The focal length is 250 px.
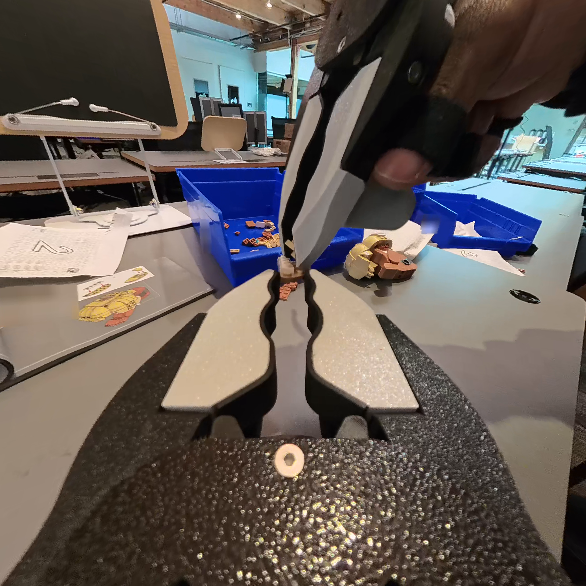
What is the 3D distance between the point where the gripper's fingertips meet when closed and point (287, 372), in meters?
0.111

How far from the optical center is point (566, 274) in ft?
1.964

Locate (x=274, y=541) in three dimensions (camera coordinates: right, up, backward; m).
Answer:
(-0.003, -0.040, -0.040)

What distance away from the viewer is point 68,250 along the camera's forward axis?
36.1cm

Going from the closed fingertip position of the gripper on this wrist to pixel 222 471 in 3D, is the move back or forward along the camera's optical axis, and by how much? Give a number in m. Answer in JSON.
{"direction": "back", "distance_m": 0.095}

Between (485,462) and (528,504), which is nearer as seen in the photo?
(485,462)

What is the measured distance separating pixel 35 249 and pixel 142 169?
1.610 metres

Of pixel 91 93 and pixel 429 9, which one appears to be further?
pixel 91 93

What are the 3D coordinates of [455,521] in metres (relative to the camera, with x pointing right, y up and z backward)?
(0.028, -0.039, -0.042)

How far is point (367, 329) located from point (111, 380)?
0.705 ft

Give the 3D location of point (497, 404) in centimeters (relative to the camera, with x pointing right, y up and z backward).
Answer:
(17.1, -9.3, -20.6)

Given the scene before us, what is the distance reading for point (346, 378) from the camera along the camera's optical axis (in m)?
0.070

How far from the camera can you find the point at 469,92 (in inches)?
3.98

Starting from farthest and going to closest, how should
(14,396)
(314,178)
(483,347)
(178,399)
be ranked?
(483,347), (14,396), (314,178), (178,399)

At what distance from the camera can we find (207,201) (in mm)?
287

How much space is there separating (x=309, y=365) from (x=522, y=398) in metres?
0.247

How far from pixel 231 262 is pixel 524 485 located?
29.5 cm

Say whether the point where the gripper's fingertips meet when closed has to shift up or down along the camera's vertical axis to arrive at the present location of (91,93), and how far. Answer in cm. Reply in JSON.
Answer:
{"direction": "up", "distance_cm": 32.5}

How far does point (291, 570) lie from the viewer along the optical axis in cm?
3.7

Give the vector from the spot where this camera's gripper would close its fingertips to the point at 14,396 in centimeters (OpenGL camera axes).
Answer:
(-20.7, -8.8, -4.1)

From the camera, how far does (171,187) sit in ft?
6.864

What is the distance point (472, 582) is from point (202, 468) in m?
0.046

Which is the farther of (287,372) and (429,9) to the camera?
(287,372)

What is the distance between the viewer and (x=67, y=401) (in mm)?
183

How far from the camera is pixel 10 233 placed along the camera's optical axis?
0.338 metres

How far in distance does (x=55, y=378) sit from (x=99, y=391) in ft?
0.138

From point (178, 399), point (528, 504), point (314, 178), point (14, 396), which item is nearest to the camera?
point (178, 399)
